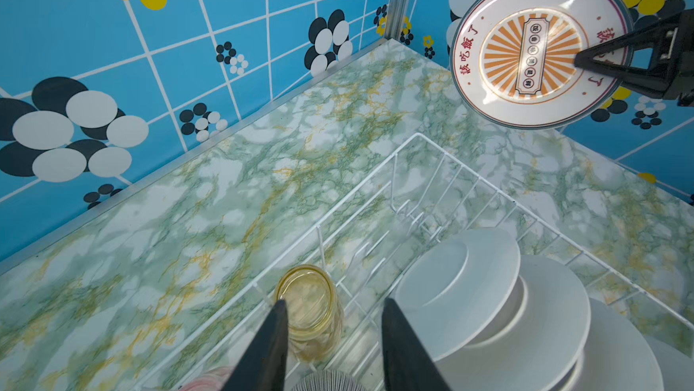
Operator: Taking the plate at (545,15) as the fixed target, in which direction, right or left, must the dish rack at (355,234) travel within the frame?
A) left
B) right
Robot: B)
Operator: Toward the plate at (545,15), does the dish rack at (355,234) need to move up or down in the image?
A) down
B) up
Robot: B)
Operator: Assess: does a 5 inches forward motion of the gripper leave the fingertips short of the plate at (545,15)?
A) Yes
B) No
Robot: A)
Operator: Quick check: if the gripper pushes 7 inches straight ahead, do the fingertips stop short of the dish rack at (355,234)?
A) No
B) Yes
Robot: B)
